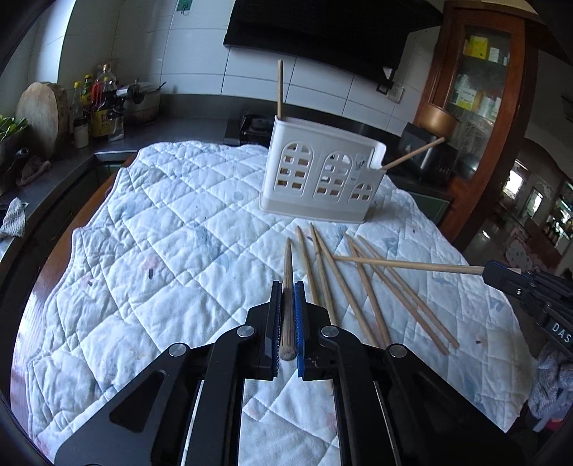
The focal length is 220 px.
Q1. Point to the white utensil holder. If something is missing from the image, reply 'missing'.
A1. 322,179

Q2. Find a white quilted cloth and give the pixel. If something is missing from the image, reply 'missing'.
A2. 161,251

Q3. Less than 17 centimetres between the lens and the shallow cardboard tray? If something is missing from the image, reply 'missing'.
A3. missing

